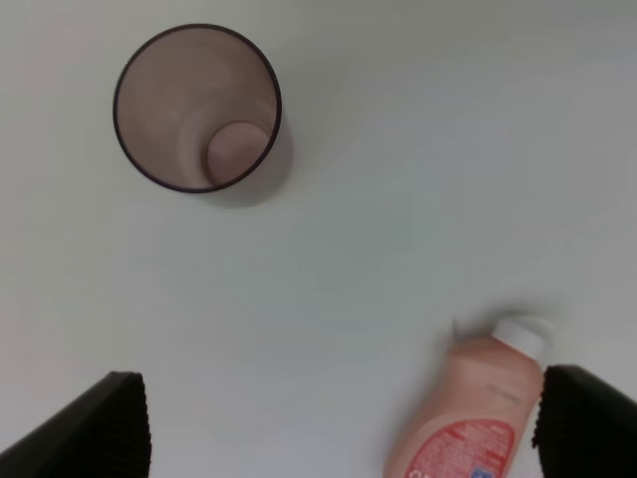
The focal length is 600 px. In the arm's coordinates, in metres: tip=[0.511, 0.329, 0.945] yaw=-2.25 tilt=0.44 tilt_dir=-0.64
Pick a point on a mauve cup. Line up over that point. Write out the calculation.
Mauve cup: at (197, 104)
Where the gripper would land: (334, 309)
Offset right in the picture ≈ -0.070 m
Offset up in the picture ≈ 0.108 m
Picture right, in the arm's axes = (cos(yaw), sin(yaw)) = (cos(-2.25), sin(-2.25)) = (-0.628, -0.778)
Picture up, in the arm's axes = (-sin(yaw), cos(yaw)) = (0.778, -0.628)
Move = offset right · picture right + offset up · picture up = -0.070 · (-0.628, -0.778) + 0.108 · (0.778, -0.628) = (0.128, -0.013) m
Goal = tip + move = (0.511, 0.329) + (0.128, -0.013) = (0.639, 0.316) m
Distance to move = √(0.128² + (-0.013)²) = 0.129 m
Lined up before moving (within 0.02 m)? 0.129 ≥ 0.02, so no
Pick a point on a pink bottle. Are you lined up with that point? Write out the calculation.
Pink bottle: at (465, 435)
Where the gripper would land: (334, 309)
Offset right in the picture ≈ 0.065 m
Offset up in the picture ≈ -0.061 m
Picture right, in the arm's axes = (cos(yaw), sin(yaw)) = (cos(-2.25), sin(-2.25)) = (-0.628, -0.778)
Picture up, in the arm's axes = (-sin(yaw), cos(yaw)) = (0.778, -0.628)
Move = offset right · picture right + offset up · picture up = 0.065 · (-0.628, -0.778) + (-0.061) · (0.778, -0.628) = (-0.088, -0.012) m
Goal = tip + move = (0.511, 0.329) + (-0.088, -0.012) = (0.423, 0.317) m
Distance to move = √((-0.088)² + (-0.012)²) = 0.089 m
Lined up (within 0.02 m)? 0.089 ≥ 0.02, so no
